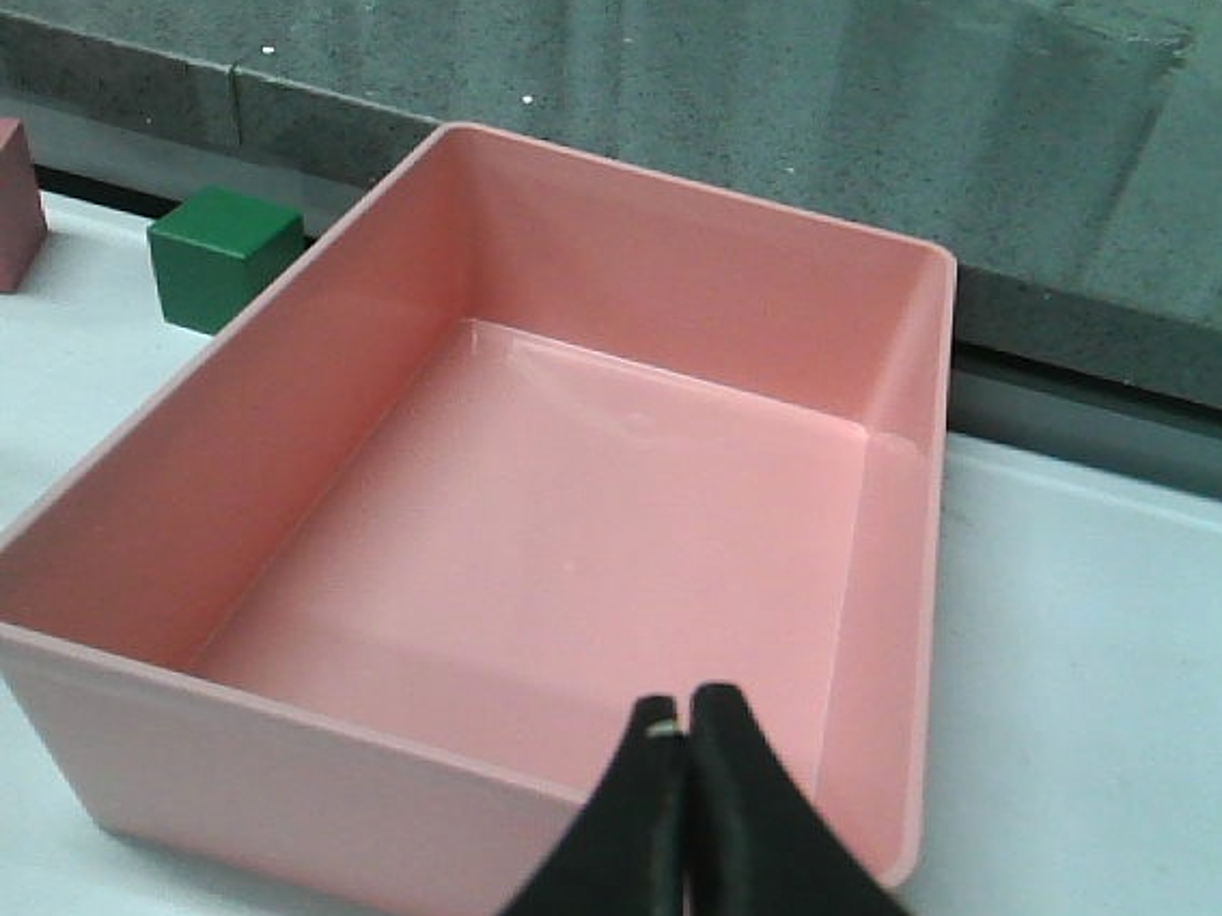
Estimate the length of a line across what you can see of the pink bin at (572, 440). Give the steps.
Physical size: about 25.4 cm
Edge pixels: (45, 502), (933, 559)
Size in the image = sqrt((933 - 45)^2 + (559 - 502)^2) = 890 px
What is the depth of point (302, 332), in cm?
39.1
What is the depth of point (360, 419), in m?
0.456
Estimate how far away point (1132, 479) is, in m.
0.548
